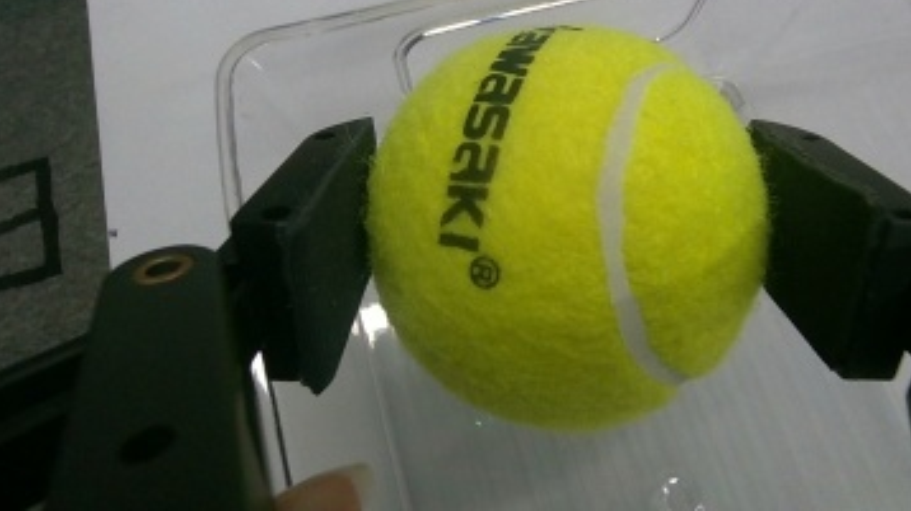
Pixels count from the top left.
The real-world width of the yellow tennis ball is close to 7 centimetres.
